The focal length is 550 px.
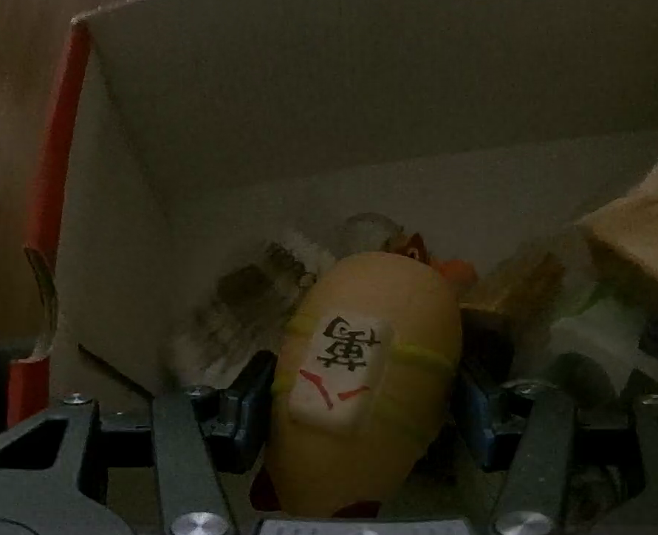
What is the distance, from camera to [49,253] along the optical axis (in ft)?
0.418

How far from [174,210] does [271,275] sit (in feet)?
0.240

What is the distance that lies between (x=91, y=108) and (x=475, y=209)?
0.536ft

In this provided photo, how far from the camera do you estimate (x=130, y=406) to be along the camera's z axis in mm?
166

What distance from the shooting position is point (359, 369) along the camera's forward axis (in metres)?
0.124

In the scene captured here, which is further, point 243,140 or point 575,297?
point 243,140

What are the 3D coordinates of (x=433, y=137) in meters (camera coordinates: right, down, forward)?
(0.047, -0.058, 0.242)

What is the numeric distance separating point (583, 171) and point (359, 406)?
7.27 inches

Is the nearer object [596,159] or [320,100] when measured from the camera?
[320,100]

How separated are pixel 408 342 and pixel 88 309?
3.44 inches

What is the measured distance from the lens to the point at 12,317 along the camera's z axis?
1.119 metres

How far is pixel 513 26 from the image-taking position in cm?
18.8

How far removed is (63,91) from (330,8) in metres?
0.093

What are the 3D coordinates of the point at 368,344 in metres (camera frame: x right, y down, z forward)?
(0.009, 0.018, 0.127)

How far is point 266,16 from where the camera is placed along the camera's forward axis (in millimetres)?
176

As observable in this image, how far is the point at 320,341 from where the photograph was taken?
12.9 centimetres

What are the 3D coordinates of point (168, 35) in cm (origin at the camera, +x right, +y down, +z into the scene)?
(-5.7, -7.9, 17.5)

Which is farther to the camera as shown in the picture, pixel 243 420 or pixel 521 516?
pixel 243 420

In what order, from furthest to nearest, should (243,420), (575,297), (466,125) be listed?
(466,125) > (575,297) > (243,420)

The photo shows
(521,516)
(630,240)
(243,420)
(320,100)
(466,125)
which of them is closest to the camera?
(521,516)

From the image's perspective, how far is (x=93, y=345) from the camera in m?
0.146

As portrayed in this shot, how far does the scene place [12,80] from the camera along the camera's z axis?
1.451 metres

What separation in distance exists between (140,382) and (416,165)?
0.154m
